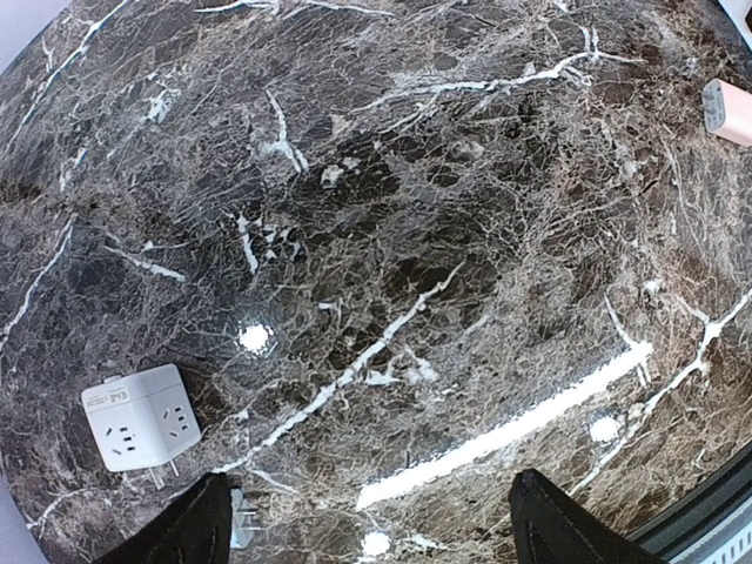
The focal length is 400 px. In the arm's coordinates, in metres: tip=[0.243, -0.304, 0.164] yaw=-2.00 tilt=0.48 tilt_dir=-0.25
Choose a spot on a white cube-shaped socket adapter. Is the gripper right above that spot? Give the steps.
White cube-shaped socket adapter: pixel (139, 414)
Going straight down, the gripper lands at: (398, 384)
Offset right in the picture ≈ -0.148 m
Offset up in the picture ≈ -0.014 m
Picture right, in the arm's axes = (cos(yaw), sin(yaw)) = (cos(-2.00), sin(-2.00)) = (-0.416, -0.909)
Picture up, in the arm's axes = (-sin(yaw), cos(yaw)) = (0.909, -0.416)
Move = offset right × picture right + offset up × picture up = -0.148 × (-0.416, -0.909) + (-0.014) × (0.909, -0.416) = (0.049, 0.140) m
New position = tip + move = (0.243, -0.304) + (0.049, 0.140) = (0.292, -0.164) m
Distance to move = √(0.049² + 0.140²) = 0.148 m
Lined up (within 0.02 m)? 0.148 ≥ 0.02, so no
